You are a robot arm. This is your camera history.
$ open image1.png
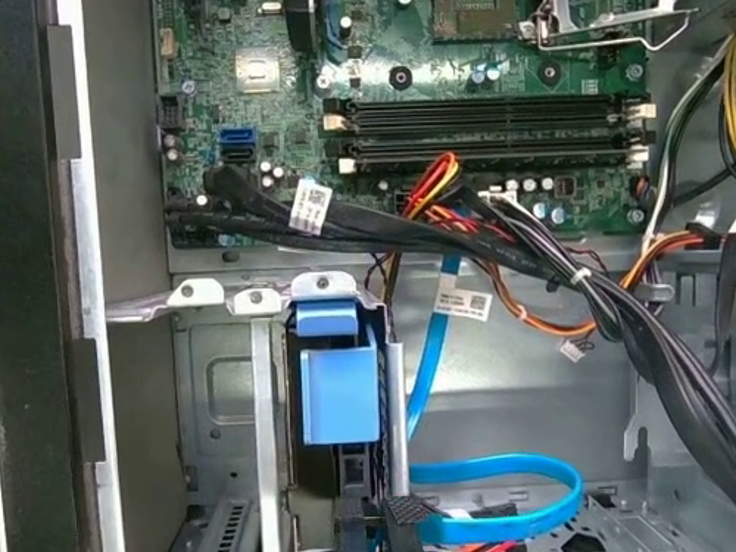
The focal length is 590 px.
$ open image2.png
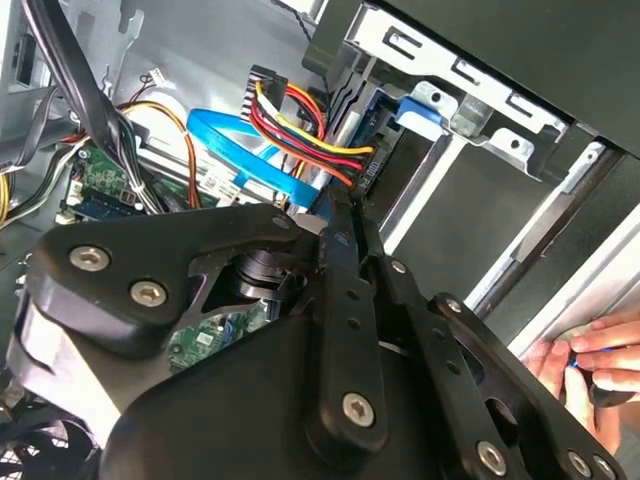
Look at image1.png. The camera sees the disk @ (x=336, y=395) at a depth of 15.8 centimetres.
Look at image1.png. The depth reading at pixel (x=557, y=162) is 29.6 centimetres.
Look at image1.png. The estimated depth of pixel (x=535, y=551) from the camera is 27.5 centimetres.
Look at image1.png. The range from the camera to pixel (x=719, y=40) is 30.5 centimetres.
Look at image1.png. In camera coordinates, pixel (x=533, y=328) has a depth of 32.1 centimetres.
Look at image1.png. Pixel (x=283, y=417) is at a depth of 16.3 centimetres.
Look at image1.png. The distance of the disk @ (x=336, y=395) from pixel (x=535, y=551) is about 17.6 centimetres.
